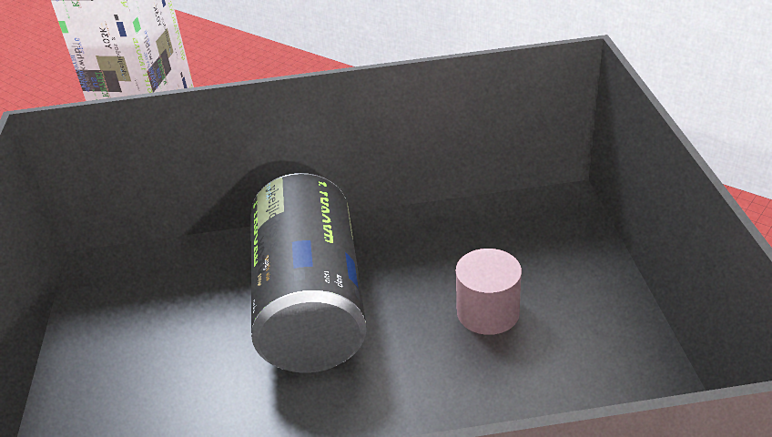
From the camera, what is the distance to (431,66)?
0.543m

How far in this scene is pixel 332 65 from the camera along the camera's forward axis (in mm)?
797

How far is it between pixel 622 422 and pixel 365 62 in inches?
40.94

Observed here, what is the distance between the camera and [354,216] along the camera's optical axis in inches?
23.85

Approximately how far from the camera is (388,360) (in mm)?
495

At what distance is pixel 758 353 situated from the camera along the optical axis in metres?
0.394

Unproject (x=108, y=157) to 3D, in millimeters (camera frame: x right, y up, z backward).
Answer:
(-188, 41, -554)

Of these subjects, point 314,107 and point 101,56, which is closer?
point 314,107

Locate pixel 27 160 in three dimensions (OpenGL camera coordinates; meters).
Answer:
(-0.239, 0.039, -0.546)

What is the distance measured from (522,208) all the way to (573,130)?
6.7 centimetres

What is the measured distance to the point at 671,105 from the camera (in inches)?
39.29

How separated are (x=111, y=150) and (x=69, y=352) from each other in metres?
0.136

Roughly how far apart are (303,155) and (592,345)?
0.232 meters

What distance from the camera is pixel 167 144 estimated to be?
1.815 feet

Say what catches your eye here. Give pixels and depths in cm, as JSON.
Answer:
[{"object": "cylinder", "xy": [488, 290], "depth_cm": 48.4}]

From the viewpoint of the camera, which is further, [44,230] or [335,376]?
[44,230]

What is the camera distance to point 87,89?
708mm
